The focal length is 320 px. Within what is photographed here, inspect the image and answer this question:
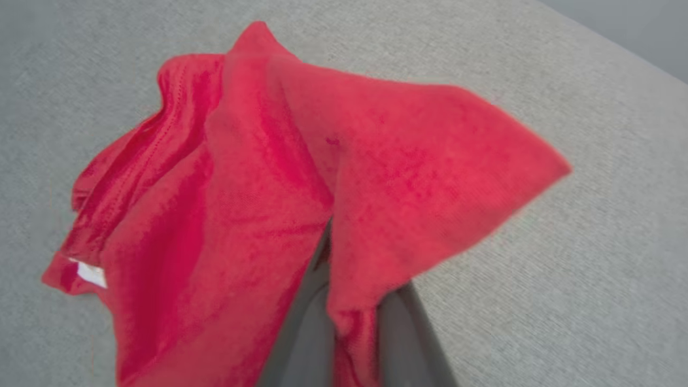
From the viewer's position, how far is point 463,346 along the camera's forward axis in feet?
0.583

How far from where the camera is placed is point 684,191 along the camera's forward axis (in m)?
0.221

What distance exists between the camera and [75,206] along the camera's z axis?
194 mm

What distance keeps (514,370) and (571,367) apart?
1.34 inches

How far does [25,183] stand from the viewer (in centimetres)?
20.2

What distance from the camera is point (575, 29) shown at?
0.919 ft

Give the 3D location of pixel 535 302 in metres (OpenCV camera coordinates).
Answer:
(0.112, 0.064, 0.187)

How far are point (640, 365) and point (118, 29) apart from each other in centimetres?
41.4

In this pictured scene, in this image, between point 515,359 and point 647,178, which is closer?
point 515,359

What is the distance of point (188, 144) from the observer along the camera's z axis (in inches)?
7.18

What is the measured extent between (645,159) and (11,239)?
17.13 inches

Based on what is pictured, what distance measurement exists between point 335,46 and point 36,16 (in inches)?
9.40

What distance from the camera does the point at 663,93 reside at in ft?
0.851

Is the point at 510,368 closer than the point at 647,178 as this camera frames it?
Yes

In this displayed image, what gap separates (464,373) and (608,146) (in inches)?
7.50

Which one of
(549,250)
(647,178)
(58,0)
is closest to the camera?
(549,250)

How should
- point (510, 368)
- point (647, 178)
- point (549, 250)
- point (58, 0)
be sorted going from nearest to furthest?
point (510, 368) < point (549, 250) < point (647, 178) < point (58, 0)

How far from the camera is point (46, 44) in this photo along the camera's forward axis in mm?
233

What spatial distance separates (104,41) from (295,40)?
142 millimetres

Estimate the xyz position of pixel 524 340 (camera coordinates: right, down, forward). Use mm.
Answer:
(102, 83, 180)

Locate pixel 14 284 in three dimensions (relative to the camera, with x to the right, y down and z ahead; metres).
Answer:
(-0.203, 0.056, 0.190)

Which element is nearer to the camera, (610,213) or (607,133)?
(610,213)

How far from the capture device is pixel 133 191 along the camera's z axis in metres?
0.177
